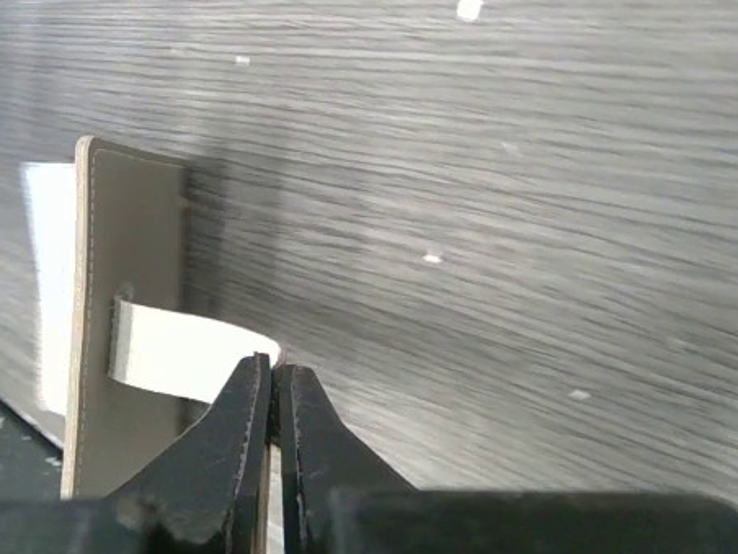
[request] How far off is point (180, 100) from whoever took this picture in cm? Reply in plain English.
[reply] In camera coordinates, point (180, 100) has a depth of 24.5 cm.
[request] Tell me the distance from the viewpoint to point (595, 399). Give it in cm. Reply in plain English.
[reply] Measured from the camera, point (595, 399) is 16.3 cm away.
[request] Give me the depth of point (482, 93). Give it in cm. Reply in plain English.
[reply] The distance between the lens and point (482, 93) is 17.8 cm.
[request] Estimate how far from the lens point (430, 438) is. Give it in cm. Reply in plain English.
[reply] Along the camera's viewing axis, point (430, 438) is 18.8 cm out.
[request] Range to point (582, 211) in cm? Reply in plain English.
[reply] From the lens, point (582, 211) is about 16.4 cm away.
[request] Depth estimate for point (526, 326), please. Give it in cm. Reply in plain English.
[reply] The distance from the camera to point (526, 326) is 17.2 cm.
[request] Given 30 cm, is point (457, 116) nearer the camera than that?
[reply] Yes
